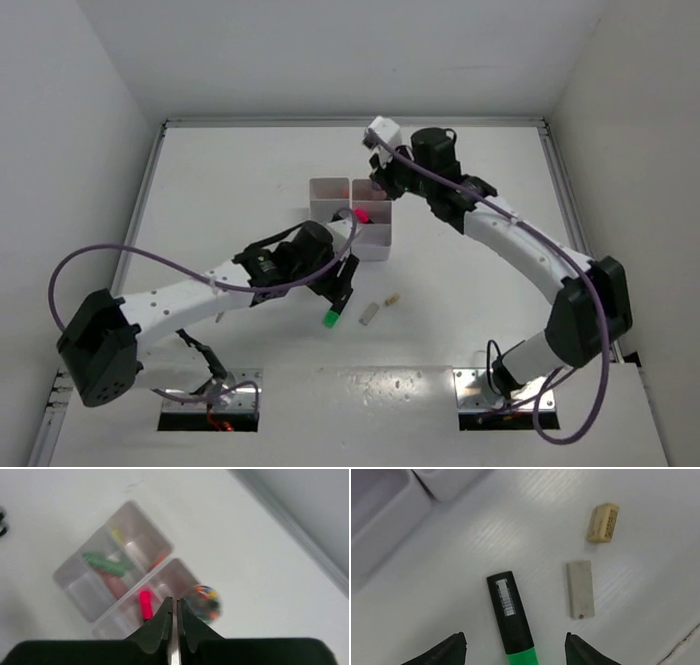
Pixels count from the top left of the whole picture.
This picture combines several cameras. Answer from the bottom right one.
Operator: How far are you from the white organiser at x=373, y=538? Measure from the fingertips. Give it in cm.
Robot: 12.1 centimetres
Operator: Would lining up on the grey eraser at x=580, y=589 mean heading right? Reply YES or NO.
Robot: YES
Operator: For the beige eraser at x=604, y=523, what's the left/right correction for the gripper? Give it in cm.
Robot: Right: 7.5 centimetres
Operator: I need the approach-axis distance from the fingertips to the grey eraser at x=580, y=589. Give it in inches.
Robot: 3.6 inches
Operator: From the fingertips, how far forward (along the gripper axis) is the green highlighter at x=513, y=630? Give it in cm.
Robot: 5.6 centimetres
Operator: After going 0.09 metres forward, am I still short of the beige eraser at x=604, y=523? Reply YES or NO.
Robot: YES
